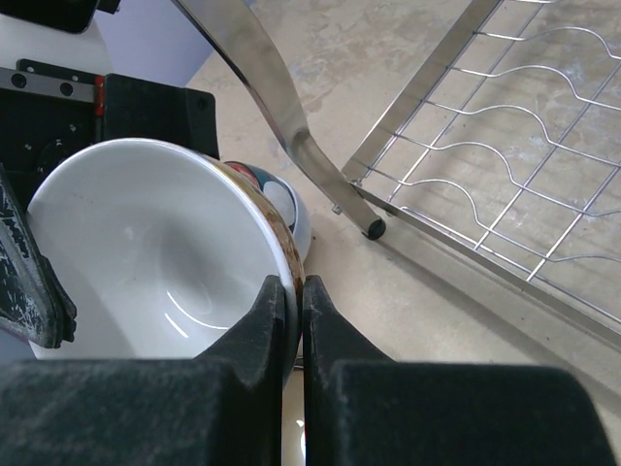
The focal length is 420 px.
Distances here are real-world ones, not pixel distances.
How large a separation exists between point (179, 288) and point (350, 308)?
0.23m

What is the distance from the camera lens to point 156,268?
17.6 centimetres

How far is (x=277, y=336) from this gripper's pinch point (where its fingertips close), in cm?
5.5

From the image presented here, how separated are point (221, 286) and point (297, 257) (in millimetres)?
46

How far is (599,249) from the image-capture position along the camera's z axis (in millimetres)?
300

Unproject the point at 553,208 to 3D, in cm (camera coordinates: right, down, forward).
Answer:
(18.7, -1.9, 32.8)

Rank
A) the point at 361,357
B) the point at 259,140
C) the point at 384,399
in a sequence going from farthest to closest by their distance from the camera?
the point at 259,140 → the point at 361,357 → the point at 384,399

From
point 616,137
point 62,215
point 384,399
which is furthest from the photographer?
point 616,137

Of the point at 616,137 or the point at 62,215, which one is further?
the point at 616,137

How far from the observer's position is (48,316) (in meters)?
0.13

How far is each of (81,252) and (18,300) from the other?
0.105 ft

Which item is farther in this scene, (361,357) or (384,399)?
(361,357)

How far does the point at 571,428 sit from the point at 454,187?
1.204 feet

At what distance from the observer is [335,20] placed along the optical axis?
569 mm

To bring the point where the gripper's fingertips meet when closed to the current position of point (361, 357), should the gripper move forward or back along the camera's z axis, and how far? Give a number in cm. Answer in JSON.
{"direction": "back", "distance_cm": 7.1}

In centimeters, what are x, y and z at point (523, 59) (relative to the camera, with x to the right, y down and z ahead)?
(19.7, -16.0, 39.4)

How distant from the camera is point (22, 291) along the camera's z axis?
133 millimetres

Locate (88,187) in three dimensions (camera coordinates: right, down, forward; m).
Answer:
(-0.081, -0.016, 0.151)

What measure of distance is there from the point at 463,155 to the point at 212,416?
1.284ft

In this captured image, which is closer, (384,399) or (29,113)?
(384,399)

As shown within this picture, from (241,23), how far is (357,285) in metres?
0.27

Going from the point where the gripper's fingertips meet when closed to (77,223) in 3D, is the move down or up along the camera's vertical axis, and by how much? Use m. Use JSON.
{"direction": "up", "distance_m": 0.021}

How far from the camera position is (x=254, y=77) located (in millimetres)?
189

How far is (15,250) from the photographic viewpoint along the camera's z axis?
13.5cm

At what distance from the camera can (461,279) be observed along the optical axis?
0.34 m

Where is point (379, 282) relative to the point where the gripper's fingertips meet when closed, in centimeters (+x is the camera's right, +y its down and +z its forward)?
(6.7, 2.7, 22.8)

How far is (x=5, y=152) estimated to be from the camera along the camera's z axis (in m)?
0.18
